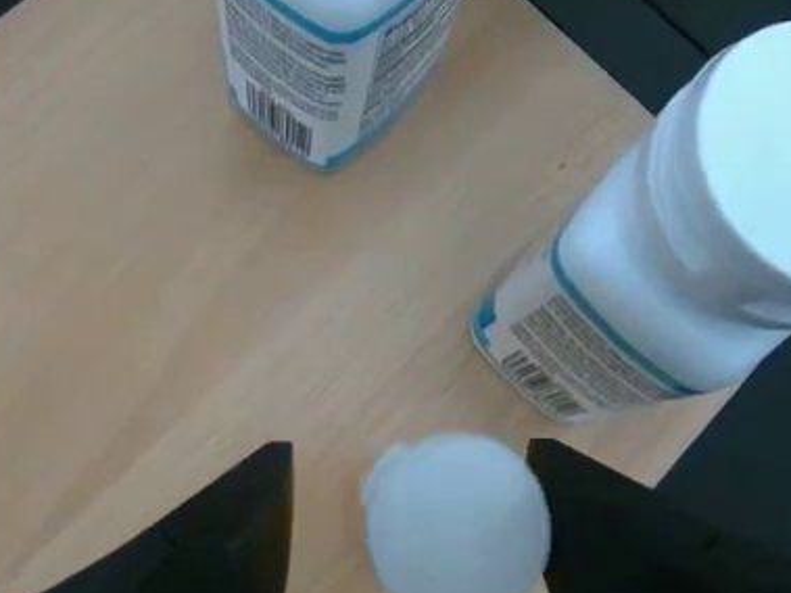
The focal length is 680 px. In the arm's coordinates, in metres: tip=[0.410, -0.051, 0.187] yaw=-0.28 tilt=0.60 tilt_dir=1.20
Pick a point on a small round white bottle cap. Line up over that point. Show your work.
Small round white bottle cap: pixel (456, 523)
Going straight down, the gripper lands at: (408, 462)
Error right in the picture ≈ 0.004 m
Error up in the picture ≈ -0.009 m
Picture right, in the arm's axes = (cos(yaw), sin(yaw)) = (cos(-0.28), sin(-0.28)) = (0.961, -0.276)
Picture up, in the arm's axes = (-sin(yaw), cos(yaw)) = (0.276, 0.961)
Move = error right × picture right + error up × picture up = 0.004 × (0.961, -0.276) + (-0.009) × (0.276, 0.961) = (0.001, -0.010) m
New position = tip + move = (0.410, -0.051) + (0.001, -0.010) = (0.411, -0.061) m
Length of the move = √(0.001² + (-0.010)²) = 0.010 m
Lined up to begin with (within 0.02 m)? 0.010 < 0.02, so yes
